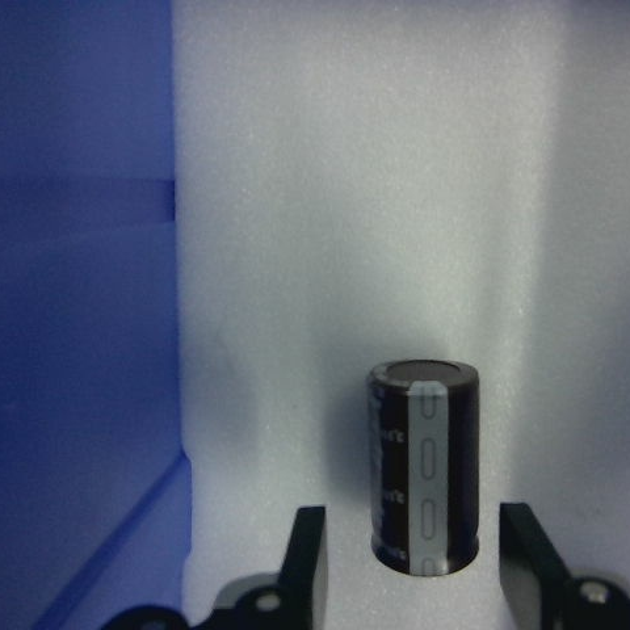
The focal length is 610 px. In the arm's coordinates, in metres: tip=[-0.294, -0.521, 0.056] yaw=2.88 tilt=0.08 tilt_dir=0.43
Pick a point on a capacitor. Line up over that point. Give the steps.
Capacitor: pixel (423, 400)
Going straight down, the gripper lands at: (412, 533)
Gap right in the picture ≈ 0.003 m
Gap up in the picture ≈ 0.037 m
Picture right, in the arm's axes = (cos(yaw), sin(yaw)) = (cos(2.88), sin(2.88)) = (-0.966, 0.259)
Picture up, in the arm's axes = (-sin(yaw), cos(yaw)) = (-0.259, -0.966)
Move = gap right · picture right + gap up · picture up = 0.003 · (-0.966, 0.259) + 0.037 · (-0.259, -0.966) = (-0.012, -0.035) m
New position = tip + move = (-0.294, -0.521) + (-0.012, -0.035) = (-0.306, -0.556) m
Length of the move = √((-0.012)² + (-0.035)²) = 0.037 m
Lined up before the move (within 0.02 m)? 0.037 ≥ 0.02, so no
